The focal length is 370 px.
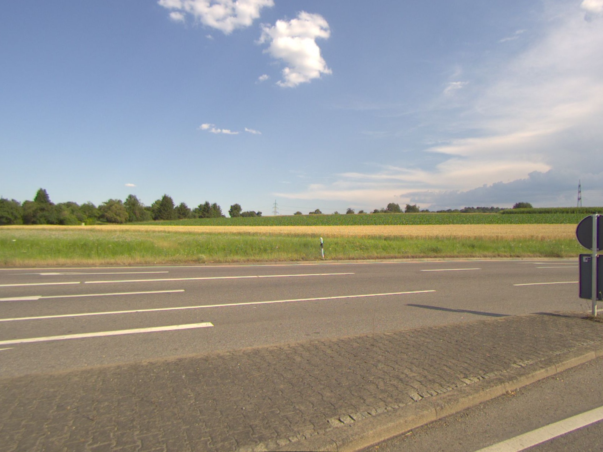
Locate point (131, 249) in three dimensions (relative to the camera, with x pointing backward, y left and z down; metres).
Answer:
(-17.08, 7.86, 1.04)

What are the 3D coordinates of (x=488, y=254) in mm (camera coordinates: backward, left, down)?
(-20174, -10120, 1474)

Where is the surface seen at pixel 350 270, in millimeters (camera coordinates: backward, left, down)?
(-13332, -1749, 1534)

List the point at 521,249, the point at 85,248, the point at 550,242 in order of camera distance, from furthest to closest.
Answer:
the point at 550,242 > the point at 521,249 > the point at 85,248

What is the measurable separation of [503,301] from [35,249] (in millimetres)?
17242

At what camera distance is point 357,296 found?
8.41m

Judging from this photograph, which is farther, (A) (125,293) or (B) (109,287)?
(B) (109,287)

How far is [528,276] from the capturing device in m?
12.2

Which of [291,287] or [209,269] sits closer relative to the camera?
[291,287]

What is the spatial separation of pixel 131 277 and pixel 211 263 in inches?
183

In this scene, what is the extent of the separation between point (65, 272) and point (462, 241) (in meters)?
21.6

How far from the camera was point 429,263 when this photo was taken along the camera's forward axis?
52.5 ft

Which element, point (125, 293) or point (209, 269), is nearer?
point (125, 293)

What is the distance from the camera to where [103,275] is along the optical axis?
10.9 m

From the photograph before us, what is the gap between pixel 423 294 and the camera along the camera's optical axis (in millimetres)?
8751

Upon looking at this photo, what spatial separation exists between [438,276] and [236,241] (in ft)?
36.1

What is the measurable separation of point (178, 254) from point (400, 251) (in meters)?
10.8

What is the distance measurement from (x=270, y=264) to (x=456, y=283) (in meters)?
7.32

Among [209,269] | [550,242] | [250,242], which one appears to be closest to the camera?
[209,269]

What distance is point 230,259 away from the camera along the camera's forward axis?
51.4 ft

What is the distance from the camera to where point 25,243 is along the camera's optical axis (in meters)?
16.6

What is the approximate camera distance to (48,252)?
46.5 ft

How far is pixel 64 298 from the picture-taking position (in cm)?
764
